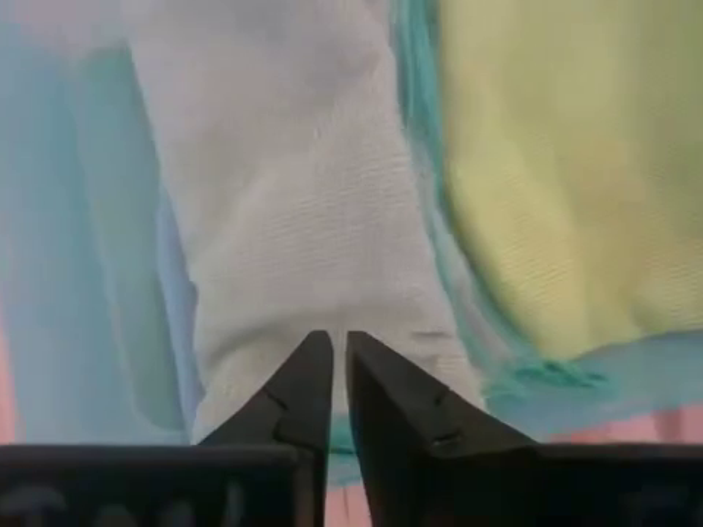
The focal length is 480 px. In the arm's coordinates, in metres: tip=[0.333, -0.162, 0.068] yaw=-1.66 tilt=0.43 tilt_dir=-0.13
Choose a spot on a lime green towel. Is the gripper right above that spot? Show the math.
Lime green towel: at (583, 191)
Spot straight below the gripper: (314, 327)
Offset right in the image ≈ 0.107 m
Offset up in the image ≈ 0.055 m
Image right, in the arm's axes = (cos(yaw), sin(yaw)) = (cos(-1.66), sin(-1.66)) = (-0.089, -0.996)
Image up, in the arm's axes = (-sin(yaw), cos(yaw)) = (0.996, -0.089)
Move = offset right × image right + offset up × image up = 0.107 × (-0.089, -0.996) + 0.055 × (0.996, -0.089) = (0.045, -0.111) m
Goal = tip + move = (0.333, -0.162) + (0.045, -0.111) = (0.378, -0.273) m
Distance to move = √(0.045² + (-0.111)²) = 0.120 m
Lined up (within 0.02 m)? 0.120 ≥ 0.02, so no
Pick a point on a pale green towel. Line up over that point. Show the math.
Pale green towel: at (109, 220)
Spot straight below the gripper: (314, 327)
Offset right in the image ≈ -0.082 m
Offset up in the image ≈ 0.043 m
Image right, in the arm's axes = (cos(yaw), sin(yaw)) = (cos(-1.66), sin(-1.66)) = (-0.089, -0.996)
Image up, in the arm's axes = (-sin(yaw), cos(yaw)) = (0.996, -0.089)
Move = offset right × image right + offset up × image up = -0.082 × (-0.089, -0.996) + 0.043 × (0.996, -0.089) = (0.050, 0.078) m
Goal = tip + move = (0.333, -0.162) + (0.050, 0.078) = (0.383, -0.084) m
Distance to move = √(0.050² + 0.078²) = 0.093 m
Lined up already (within 0.02 m)? 0.093 ≥ 0.02, so no
